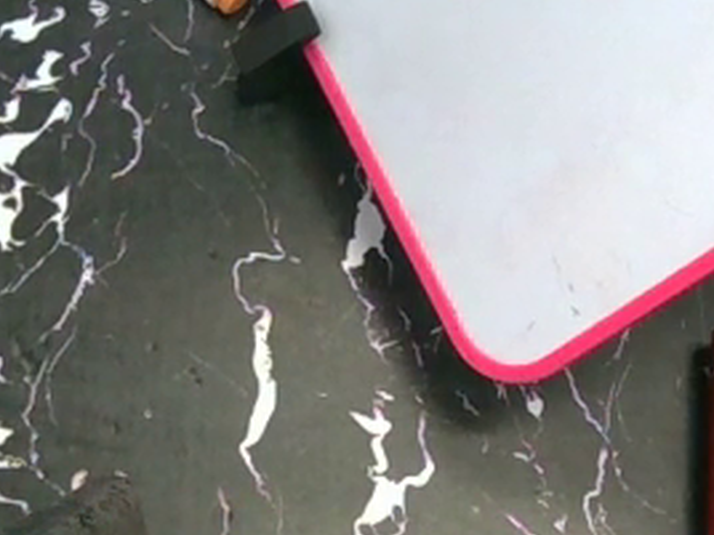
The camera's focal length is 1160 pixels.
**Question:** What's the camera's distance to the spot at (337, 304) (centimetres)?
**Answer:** 39.5 centimetres

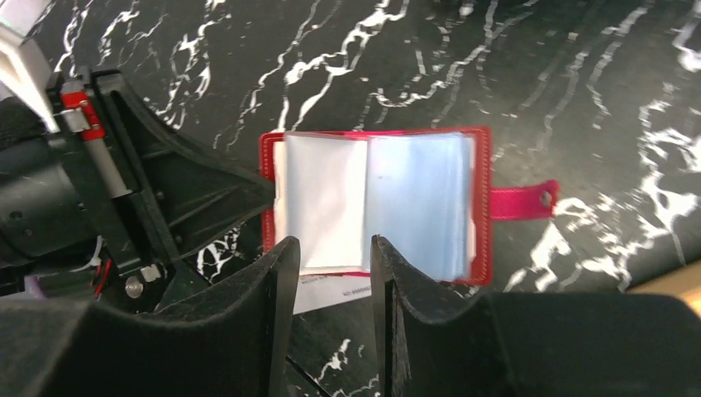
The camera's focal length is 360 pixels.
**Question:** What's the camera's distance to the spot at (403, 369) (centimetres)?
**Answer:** 6.7 centimetres

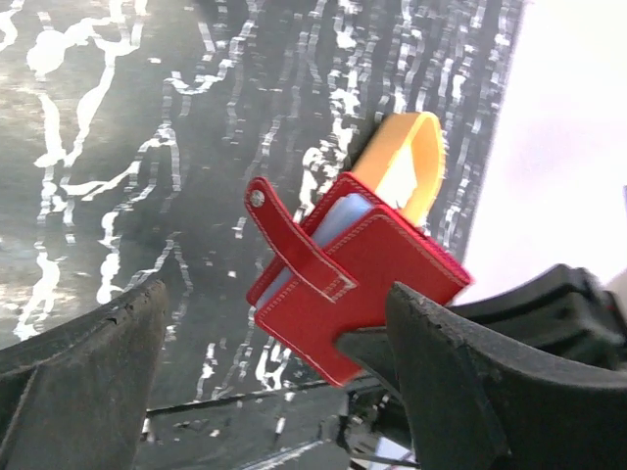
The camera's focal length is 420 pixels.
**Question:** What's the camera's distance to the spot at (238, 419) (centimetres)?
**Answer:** 34.6 centimetres

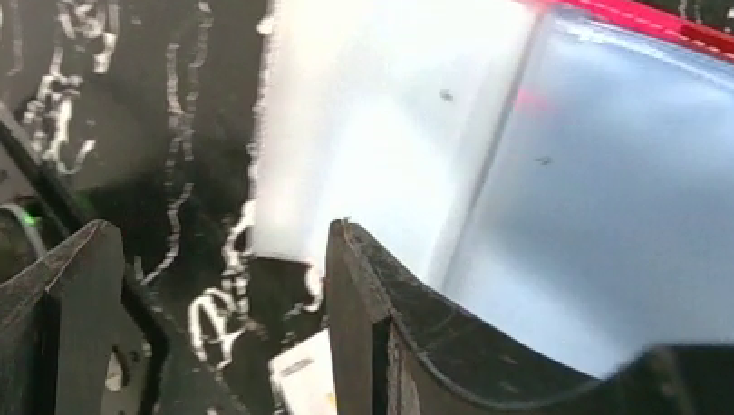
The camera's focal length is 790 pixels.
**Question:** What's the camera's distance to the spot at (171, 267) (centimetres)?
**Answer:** 30.3 centimetres

